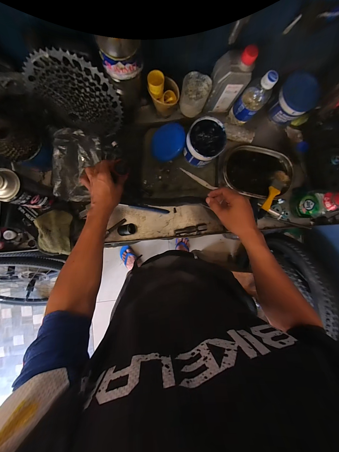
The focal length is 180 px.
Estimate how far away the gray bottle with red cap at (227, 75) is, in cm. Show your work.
Endpoints: (246, 46), (226, 112)
Physical size ≈ 17.2 cm
Apparent size = √((246 - 226)² + (112 - 46)²) = 69 px
Depth = focal length · physical size / apparent size = 180 · 17.2 / 69 = 44.9 cm
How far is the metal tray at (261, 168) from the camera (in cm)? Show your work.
Endpoints: (223, 172), (293, 172)
Physical size ≈ 21.7 cm
Apparent size = 293 - 223 = 70 px
Depth = focal length · physical size / apparent size = 180 · 21.7 / 70 = 55.8 cm
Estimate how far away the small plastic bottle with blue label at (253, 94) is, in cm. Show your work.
Endpoints: (277, 73), (231, 122)
Physical size ≈ 17.9 cm
Apparent size = √((277 - 231)² + (122 - 73)²) = 67 px
Depth = focal length · physical size / apparent size = 180 · 17.9 / 67 = 48.1 cm
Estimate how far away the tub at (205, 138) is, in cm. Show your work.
Endpoints: (202, 116), (202, 166)
Physical size ≈ 13.5 cm
Apparent size = 166 - 116 = 50 px
Depth = focal length · physical size / apparent size = 180 · 13.5 / 50 = 48.6 cm
